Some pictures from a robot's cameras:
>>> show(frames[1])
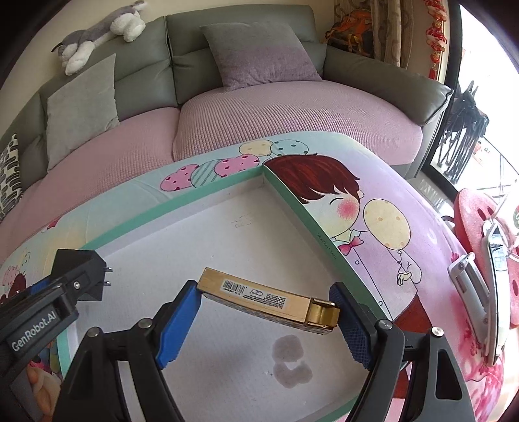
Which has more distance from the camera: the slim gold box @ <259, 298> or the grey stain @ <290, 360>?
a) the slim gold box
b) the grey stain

b)

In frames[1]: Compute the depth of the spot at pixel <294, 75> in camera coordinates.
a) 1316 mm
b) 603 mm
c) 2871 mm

b)

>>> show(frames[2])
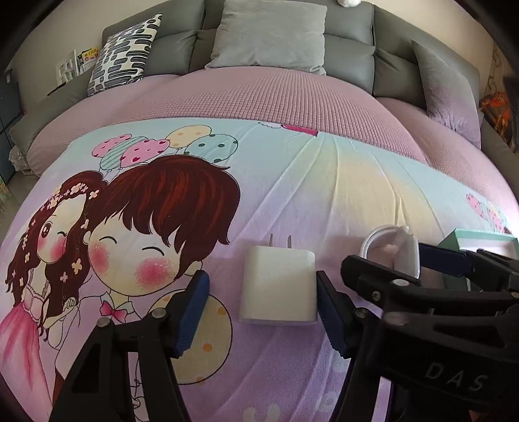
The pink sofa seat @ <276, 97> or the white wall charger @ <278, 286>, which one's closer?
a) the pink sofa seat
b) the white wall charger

b)

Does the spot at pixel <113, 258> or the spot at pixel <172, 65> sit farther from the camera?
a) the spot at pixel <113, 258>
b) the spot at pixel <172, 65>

b)

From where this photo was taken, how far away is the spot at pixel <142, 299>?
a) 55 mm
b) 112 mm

b)

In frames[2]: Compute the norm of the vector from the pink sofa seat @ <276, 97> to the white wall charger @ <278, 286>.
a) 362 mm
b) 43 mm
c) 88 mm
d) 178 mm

a)

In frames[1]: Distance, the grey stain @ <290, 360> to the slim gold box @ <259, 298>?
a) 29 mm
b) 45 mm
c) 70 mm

c)

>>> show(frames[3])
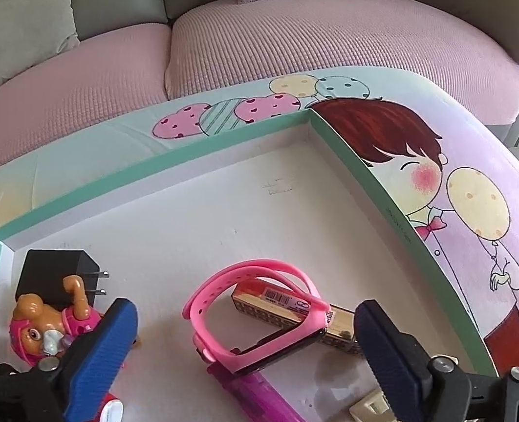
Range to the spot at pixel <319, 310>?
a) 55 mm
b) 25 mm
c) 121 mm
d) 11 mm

c)

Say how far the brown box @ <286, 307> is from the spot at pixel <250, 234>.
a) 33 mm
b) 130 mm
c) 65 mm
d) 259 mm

c)

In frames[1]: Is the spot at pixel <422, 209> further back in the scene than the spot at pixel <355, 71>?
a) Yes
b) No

b)

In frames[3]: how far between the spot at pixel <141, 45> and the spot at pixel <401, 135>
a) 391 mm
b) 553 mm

b)

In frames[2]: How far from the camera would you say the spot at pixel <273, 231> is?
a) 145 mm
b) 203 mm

a)

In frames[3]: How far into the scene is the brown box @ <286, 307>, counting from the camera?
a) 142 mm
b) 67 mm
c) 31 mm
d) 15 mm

a)

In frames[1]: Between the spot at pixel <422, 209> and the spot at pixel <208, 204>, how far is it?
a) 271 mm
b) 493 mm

a)

